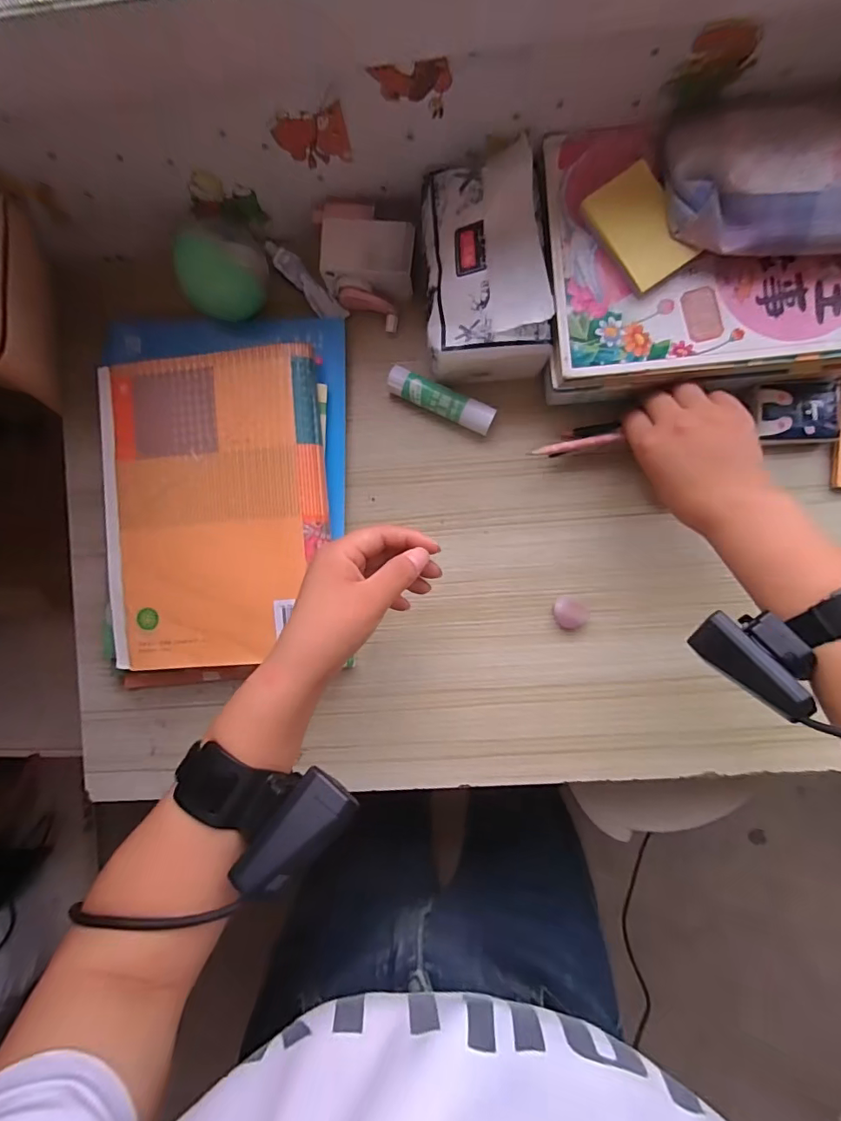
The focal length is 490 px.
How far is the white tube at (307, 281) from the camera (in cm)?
43.8
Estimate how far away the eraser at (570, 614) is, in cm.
42.5
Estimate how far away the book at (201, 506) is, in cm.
41.4
